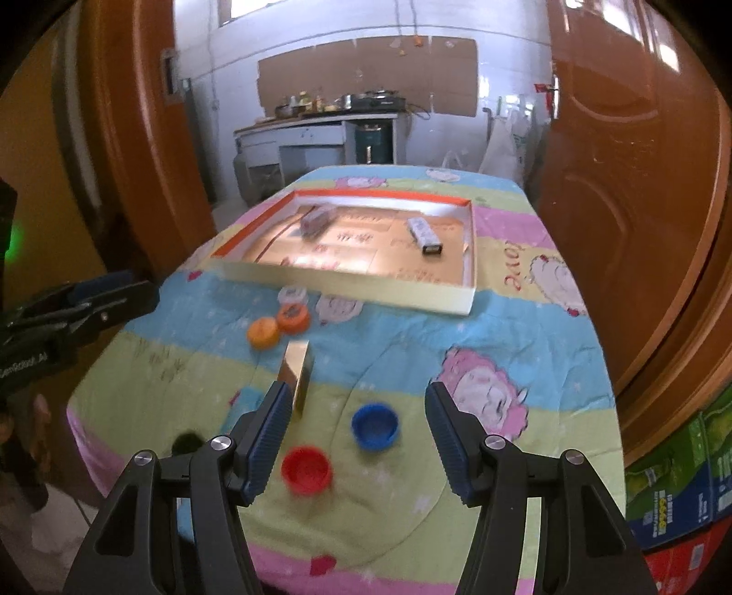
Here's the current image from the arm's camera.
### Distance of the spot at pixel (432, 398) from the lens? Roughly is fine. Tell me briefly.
About 11cm.

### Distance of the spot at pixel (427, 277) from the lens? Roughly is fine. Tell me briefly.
About 29cm.

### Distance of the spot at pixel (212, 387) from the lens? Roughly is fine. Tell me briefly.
About 21cm.

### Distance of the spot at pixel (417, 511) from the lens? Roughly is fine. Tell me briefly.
About 13cm.

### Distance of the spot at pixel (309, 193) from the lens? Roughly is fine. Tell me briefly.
About 46cm.

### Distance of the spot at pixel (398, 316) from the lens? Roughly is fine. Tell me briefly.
About 25cm.

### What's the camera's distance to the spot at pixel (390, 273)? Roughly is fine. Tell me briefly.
Estimated at 30cm.

